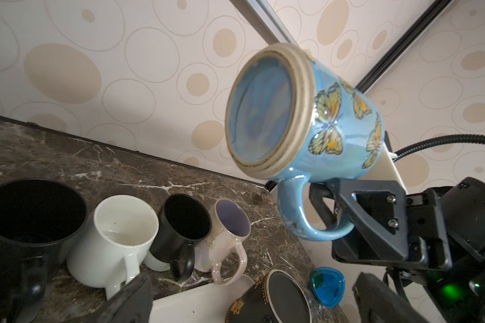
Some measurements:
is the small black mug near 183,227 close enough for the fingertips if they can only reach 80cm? yes
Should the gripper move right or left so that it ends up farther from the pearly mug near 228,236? right
